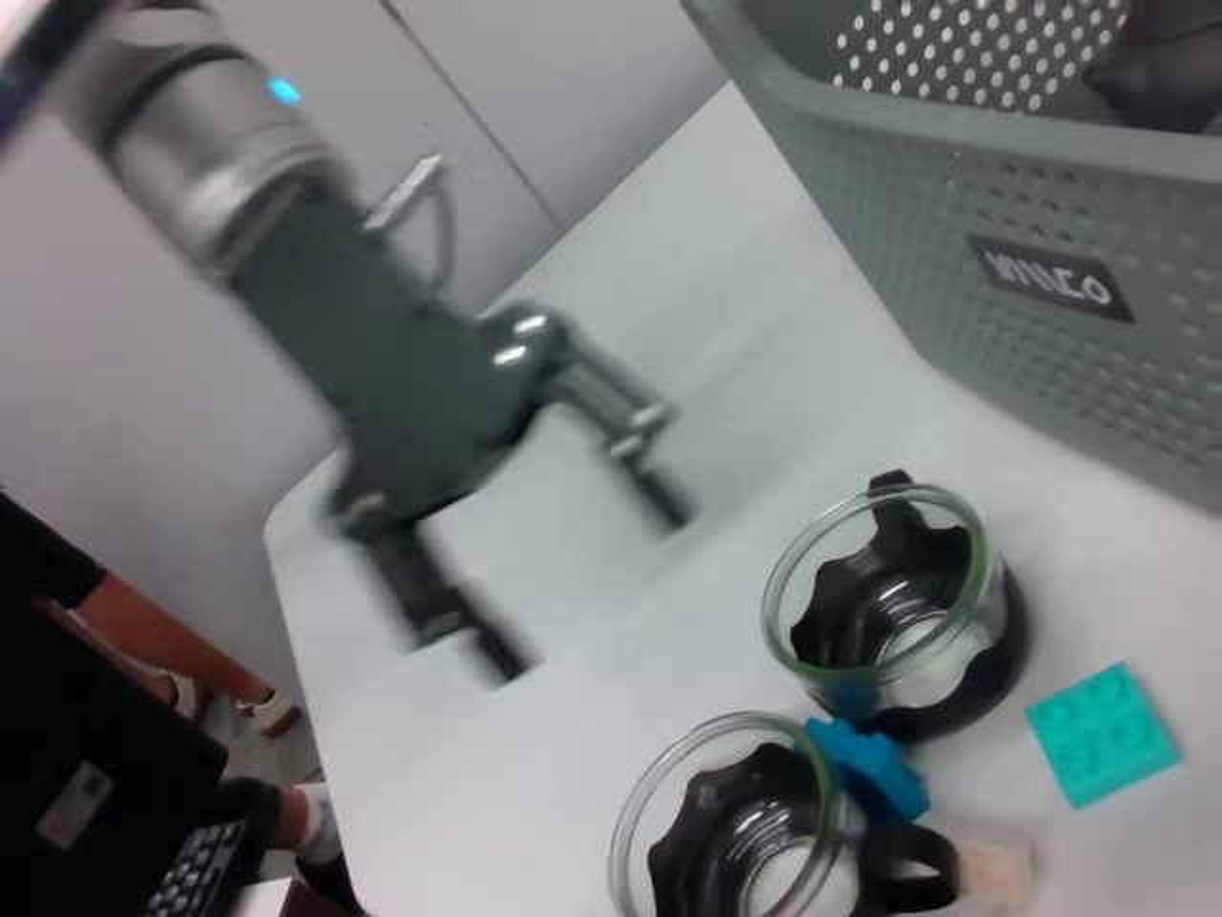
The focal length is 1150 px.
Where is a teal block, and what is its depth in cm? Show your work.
Location: (1100, 734)
Edges: (1049, 762), (1152, 710)
Size in pixels = √((1152 − 1049)² + (762 − 710)²) = 115 px
Actual size ≈ 3.1 cm
Distance from the camera = focal length × actual size ÷ size in pixels = 1150 × 3.1 ÷ 115 = 31.0 cm
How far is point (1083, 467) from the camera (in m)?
0.40
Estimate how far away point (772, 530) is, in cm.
47.4
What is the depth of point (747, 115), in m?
0.75
